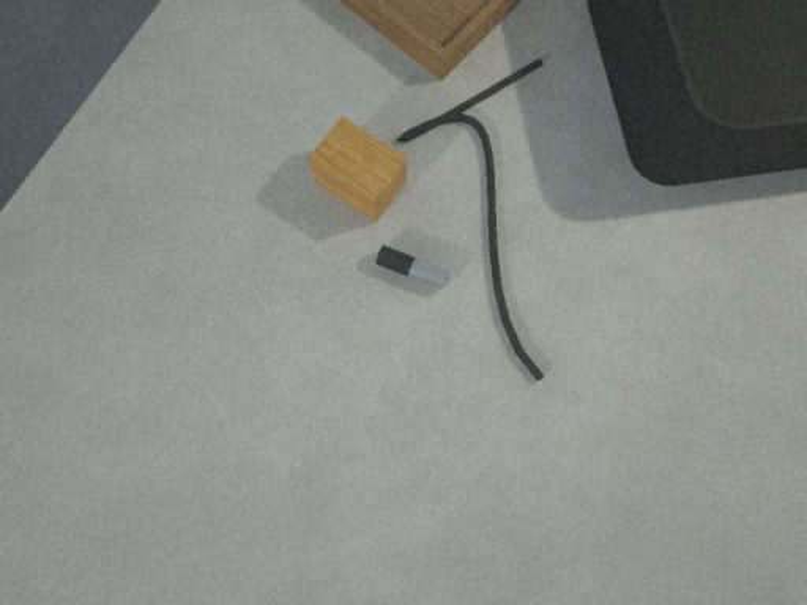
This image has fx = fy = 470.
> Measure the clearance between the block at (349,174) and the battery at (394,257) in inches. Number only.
0.8
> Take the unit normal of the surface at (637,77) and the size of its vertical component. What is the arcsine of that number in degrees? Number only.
0
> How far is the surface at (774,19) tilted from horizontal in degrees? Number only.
0
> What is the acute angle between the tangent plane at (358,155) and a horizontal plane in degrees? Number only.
0
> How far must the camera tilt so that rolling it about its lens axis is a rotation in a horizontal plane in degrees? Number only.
12
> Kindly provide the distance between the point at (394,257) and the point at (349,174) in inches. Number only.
2.5
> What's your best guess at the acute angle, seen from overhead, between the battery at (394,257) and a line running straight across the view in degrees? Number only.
22
